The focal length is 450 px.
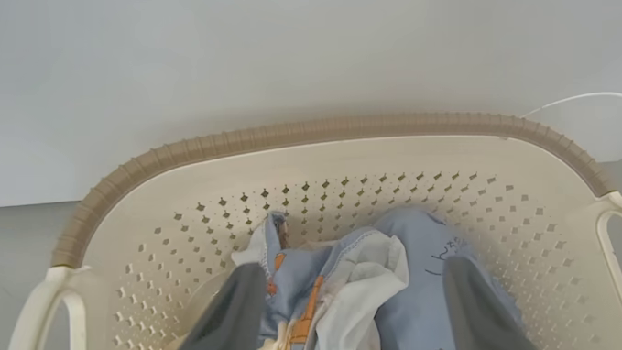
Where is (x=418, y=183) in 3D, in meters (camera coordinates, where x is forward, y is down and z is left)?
(0.283, 0.006, -0.069)

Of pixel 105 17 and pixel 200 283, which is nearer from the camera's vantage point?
pixel 105 17

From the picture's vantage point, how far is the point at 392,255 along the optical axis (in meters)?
0.26

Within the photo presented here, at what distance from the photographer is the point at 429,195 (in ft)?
0.96

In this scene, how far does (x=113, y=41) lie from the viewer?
0.19 m

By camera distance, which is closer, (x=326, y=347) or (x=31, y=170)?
(x=326, y=347)

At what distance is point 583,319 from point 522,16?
6.98 inches

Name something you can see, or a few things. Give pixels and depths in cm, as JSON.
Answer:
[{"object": "clothes", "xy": [367, 348], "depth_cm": 23.3}]

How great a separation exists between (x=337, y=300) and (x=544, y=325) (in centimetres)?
15.3

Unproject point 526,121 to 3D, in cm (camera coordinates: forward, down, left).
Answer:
(24.8, -3.1, -12.3)

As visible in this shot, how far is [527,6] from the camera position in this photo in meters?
0.19

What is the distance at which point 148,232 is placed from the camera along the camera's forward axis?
237mm

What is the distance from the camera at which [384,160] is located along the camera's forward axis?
0.861 ft

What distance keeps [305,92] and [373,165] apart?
62 millimetres

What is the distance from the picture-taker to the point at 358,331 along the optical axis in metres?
0.23

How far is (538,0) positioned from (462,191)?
0.13 meters

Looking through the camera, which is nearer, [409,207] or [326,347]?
[326,347]

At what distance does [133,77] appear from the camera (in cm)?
21.0
